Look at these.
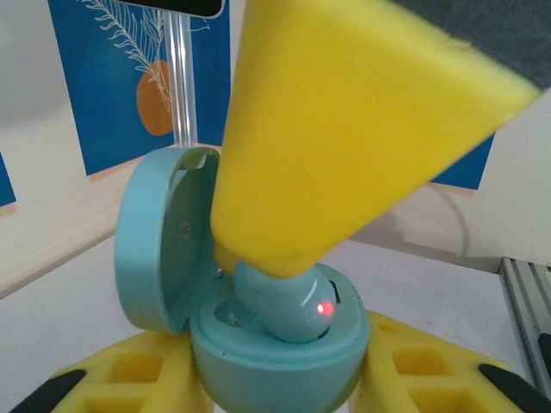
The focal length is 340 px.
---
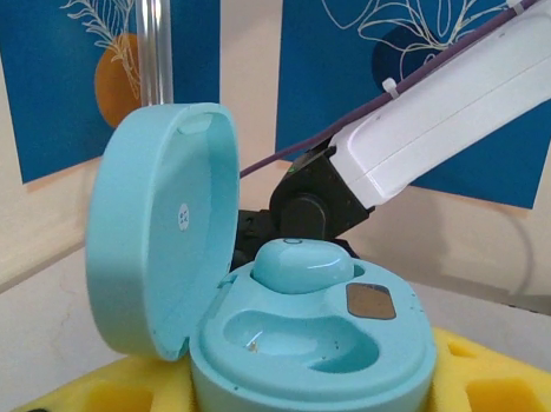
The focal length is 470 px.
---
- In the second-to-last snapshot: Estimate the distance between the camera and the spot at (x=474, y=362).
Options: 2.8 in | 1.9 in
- 2.8 in
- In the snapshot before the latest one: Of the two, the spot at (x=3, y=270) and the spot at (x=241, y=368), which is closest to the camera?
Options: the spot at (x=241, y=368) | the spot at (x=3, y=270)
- the spot at (x=241, y=368)
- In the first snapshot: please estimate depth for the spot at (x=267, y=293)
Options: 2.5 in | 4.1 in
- 2.5 in
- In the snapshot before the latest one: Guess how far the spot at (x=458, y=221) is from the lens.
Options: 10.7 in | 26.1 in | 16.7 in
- 26.1 in
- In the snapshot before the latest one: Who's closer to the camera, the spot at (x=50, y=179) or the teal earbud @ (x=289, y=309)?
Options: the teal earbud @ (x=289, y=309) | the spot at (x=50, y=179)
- the teal earbud @ (x=289, y=309)
